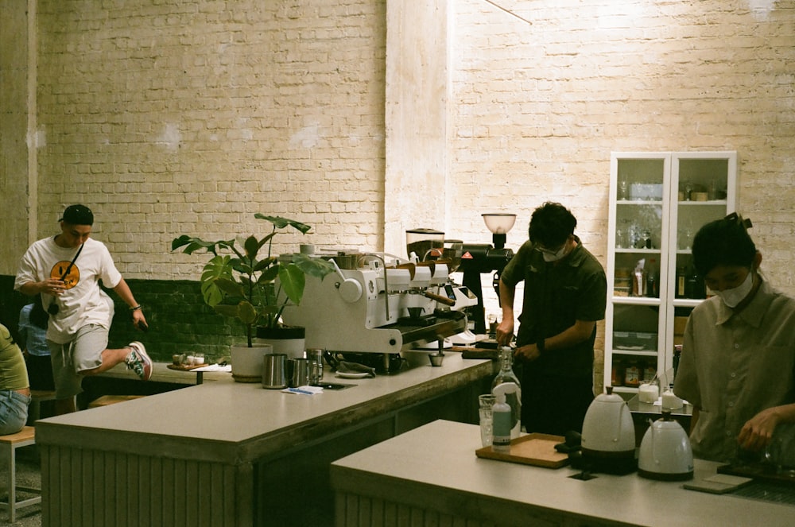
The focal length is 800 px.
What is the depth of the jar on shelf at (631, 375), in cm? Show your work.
Edge pixels: (632, 360), (632, 387)
Actual size ≈ 18.8 cm
Size in pixels = 387 - 360 = 27 px
Depth = focal length × actual size / size in pixels = 800 × 18.8 / 27 = 557.0 cm
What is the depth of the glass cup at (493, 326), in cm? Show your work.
Edge pixels: (493, 314), (492, 337)
Actual size ≈ 15.5 cm
Size in pixels = √((493 - 492)² + (337 - 314)²) = 23 px
Depth = focal length × actual size / size in pixels = 800 × 15.5 / 23 = 539.1 cm
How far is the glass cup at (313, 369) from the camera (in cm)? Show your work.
Edge pixels: (313, 349), (316, 384)
Actual size ≈ 15.2 cm
Size in pixels = √((316 - 313)² + (384 - 349)²) = 35 px
Depth = focal length × actual size / size in pixels = 800 × 15.2 / 35 = 347.4 cm
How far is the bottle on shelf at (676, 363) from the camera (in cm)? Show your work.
Edge pixels: (680, 344), (675, 379)
Actual size ≈ 24.3 cm
Size in pixels = √((680 - 675)² + (379 - 344)²) = 35 px
Depth = focal length × actual size / size in pixels = 800 × 24.3 / 35 = 555.4 cm
